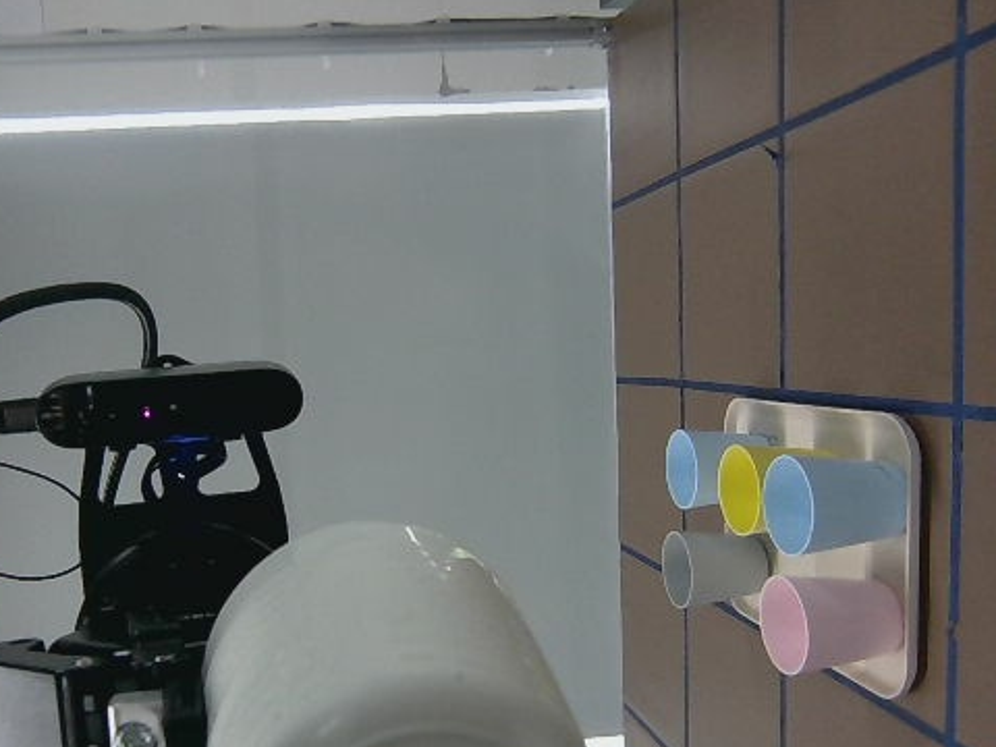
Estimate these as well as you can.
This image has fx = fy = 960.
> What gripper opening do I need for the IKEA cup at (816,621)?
64 mm.
